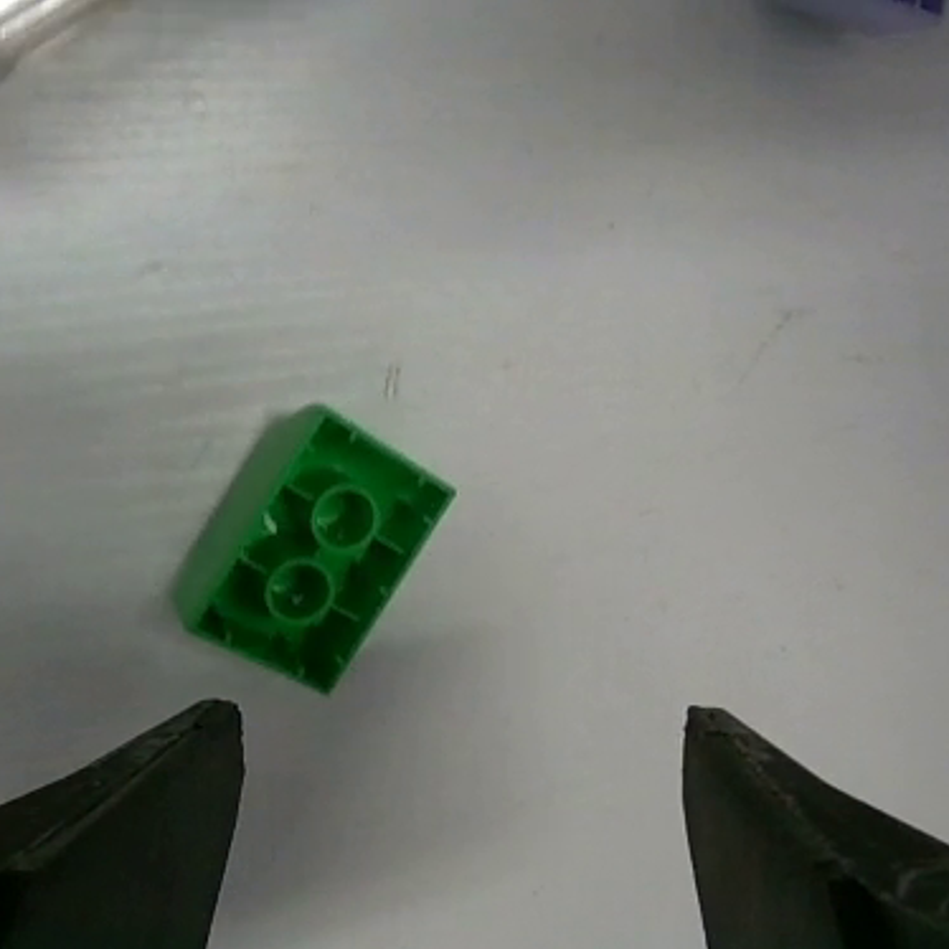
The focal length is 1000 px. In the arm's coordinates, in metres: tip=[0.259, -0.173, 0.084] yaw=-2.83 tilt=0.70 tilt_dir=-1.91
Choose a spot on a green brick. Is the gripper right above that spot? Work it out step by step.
Green brick: pixel (300, 556)
Where the gripper would land: (346, 619)
Error right in the picture ≈ -0.008 m
Error up in the picture ≈ 0.013 m
Picture right, in the arm's axes = (cos(yaw), sin(yaw)) = (cos(-2.83), sin(-2.83)) = (-0.952, -0.307)
Picture up, in the arm's axes = (-sin(yaw), cos(yaw)) = (0.307, -0.952)
Move = error right × picture right + error up × picture up = -0.008 × (-0.952, -0.307) + 0.013 × (0.307, -0.952) = (0.012, -0.010) m
Goal = tip + move = (0.259, -0.173) + (0.012, -0.010) = (0.271, -0.183) m
Length of the move = √(0.012² + (-0.010)²) = 0.016 m
Lined up (within 0.02 m)? 0.016 < 0.02, so yes
